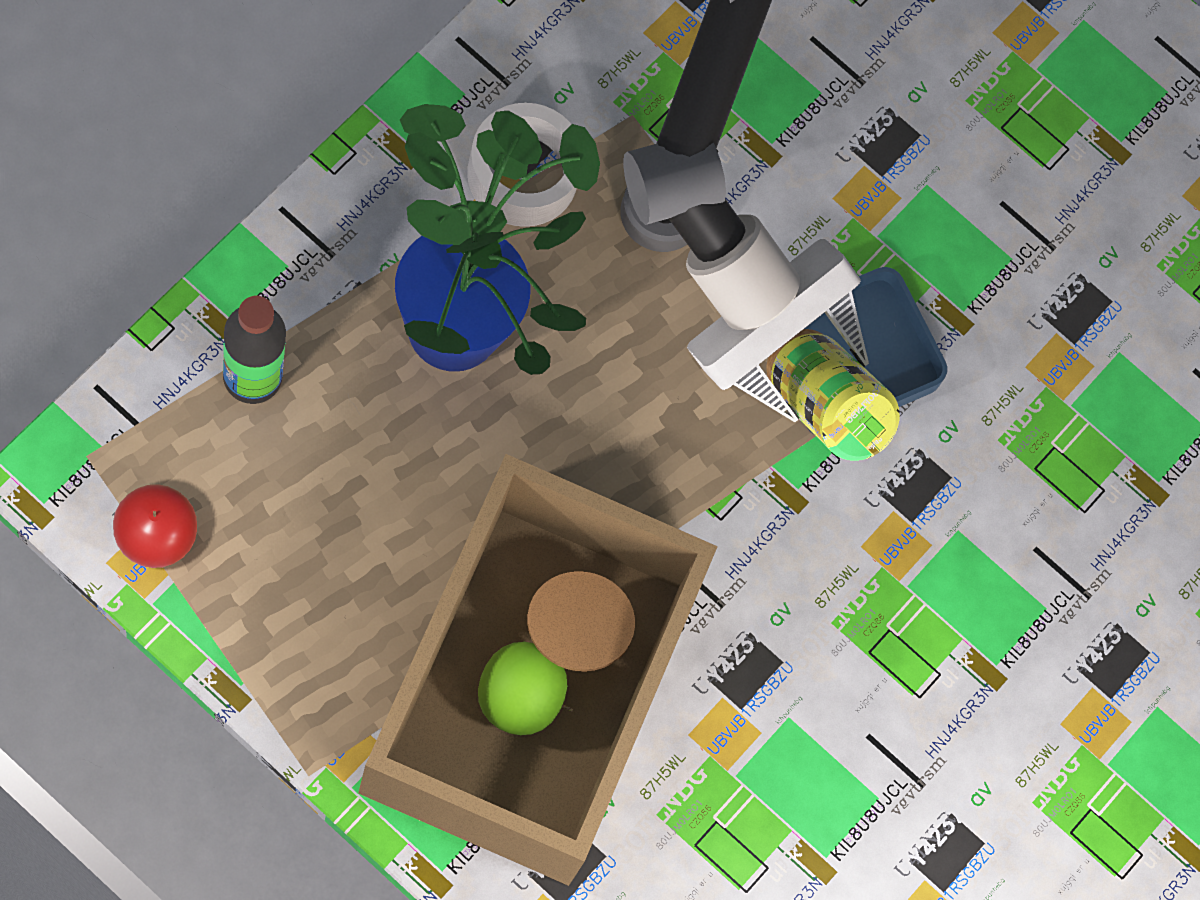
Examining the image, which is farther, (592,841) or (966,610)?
(966,610)

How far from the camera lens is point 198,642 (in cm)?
285.1

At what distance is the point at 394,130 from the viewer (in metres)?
3.016

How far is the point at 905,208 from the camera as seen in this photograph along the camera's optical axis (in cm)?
305.5

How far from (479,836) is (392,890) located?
0.852 metres

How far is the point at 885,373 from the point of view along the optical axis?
3.000 meters

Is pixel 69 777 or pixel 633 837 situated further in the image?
pixel 69 777

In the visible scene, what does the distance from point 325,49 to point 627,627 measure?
1.304 metres

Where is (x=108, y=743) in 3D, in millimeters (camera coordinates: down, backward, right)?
(328, -3627, -549)

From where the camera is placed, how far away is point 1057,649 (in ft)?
9.658

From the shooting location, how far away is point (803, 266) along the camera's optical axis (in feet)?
8.566

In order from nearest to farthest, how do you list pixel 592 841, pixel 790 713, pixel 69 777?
pixel 592 841 → pixel 790 713 → pixel 69 777

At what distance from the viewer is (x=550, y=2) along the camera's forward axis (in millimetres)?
3074

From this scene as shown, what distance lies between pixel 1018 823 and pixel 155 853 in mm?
1122

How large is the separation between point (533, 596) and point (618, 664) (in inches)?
4.46

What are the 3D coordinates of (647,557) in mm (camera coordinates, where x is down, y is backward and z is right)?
(95, -2869, 42)

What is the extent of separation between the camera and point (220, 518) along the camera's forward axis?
2.886 meters

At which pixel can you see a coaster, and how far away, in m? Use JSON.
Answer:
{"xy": [581, 621], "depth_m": 2.823}
